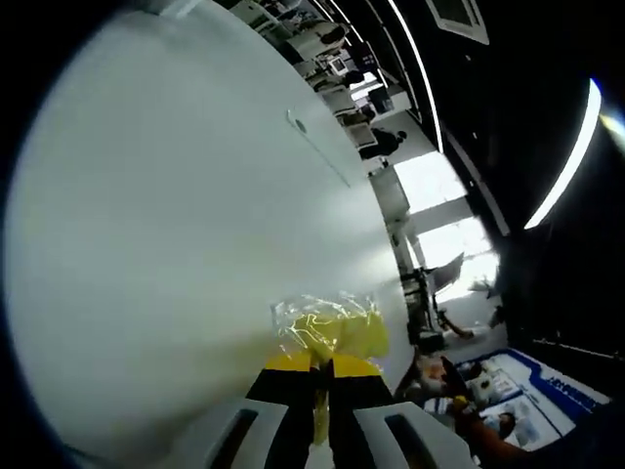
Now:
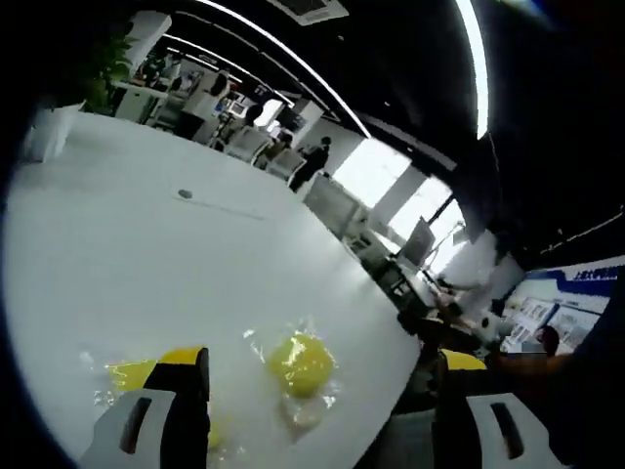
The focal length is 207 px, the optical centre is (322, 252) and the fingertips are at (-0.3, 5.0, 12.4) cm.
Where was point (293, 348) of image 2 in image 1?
[368, 319]
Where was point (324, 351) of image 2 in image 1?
[381, 330]
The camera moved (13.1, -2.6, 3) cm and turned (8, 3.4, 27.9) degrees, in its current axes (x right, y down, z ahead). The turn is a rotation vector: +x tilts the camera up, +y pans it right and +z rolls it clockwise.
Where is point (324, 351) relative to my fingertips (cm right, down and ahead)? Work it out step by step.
In image 1: (381, 330)
Lens distortion: too large to triangulate
Estimated depth ≈ 27.3 cm
Right of the camera ≈ 0.2 cm
Down from the camera ≈ 14.1 cm
From the fingertips = (right, down, depth) - fingertips = (0.2, 14.1, 27.3) - (-0.3, 5.0, 12.4) = (0.5, 9.1, 14.9) cm
Between the fingers? no
